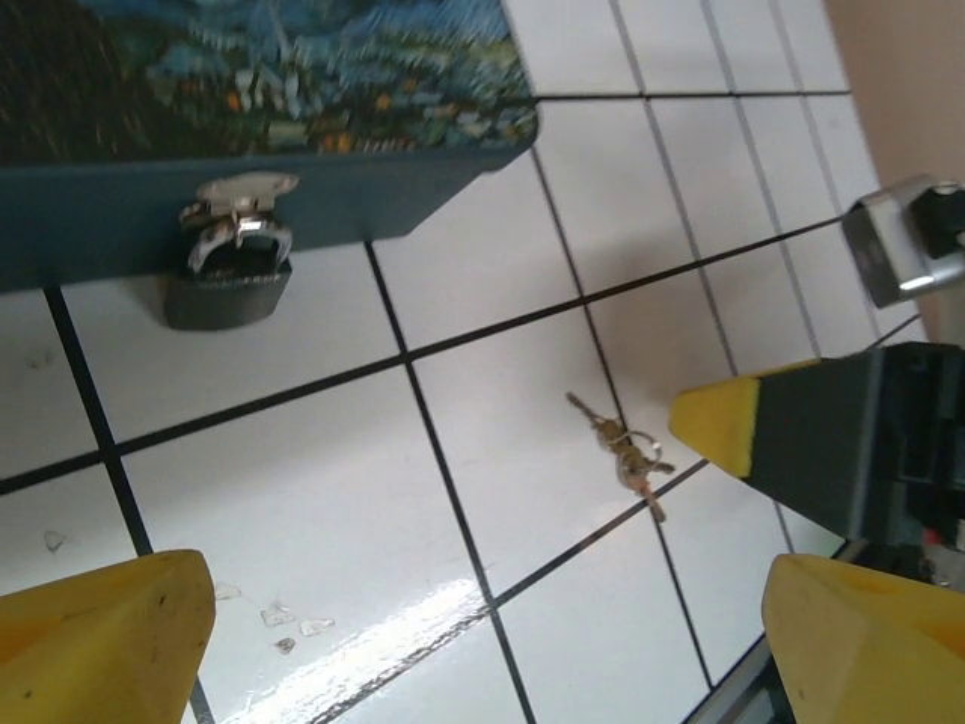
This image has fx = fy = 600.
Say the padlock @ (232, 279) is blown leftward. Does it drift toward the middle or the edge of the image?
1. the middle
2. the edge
2
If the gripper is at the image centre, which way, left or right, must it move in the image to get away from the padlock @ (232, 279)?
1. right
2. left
1
